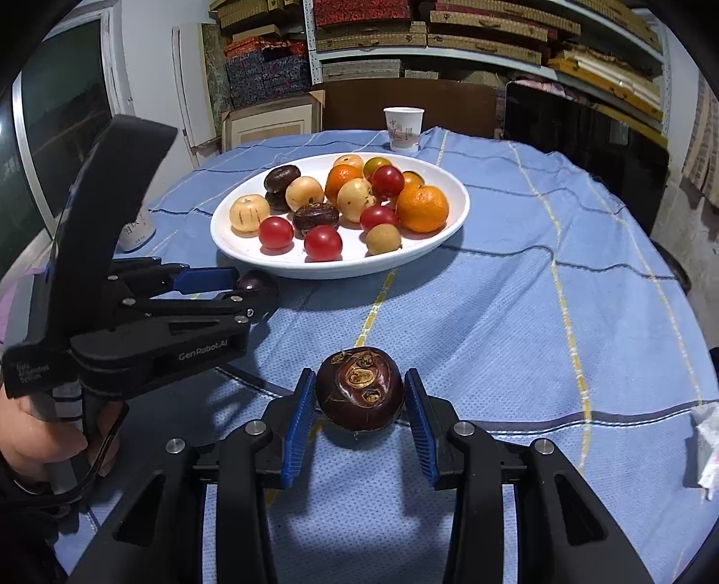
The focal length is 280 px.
How much farther away does point [216, 109] sit than point [153, 246]?
(1) 68.6 inches
(2) 271.6 inches
(3) 136.5 inches
(4) 34.4 inches
(4) 34.4 inches
Quick one: depth of point [359, 400]?
(1) 7.0 inches
(2) 4.2 inches
(2) 4.2 inches
Estimate the camera's range to point [442, 123].
(1) 40.5 inches
(2) 20.7 inches
(1) 40.5 inches
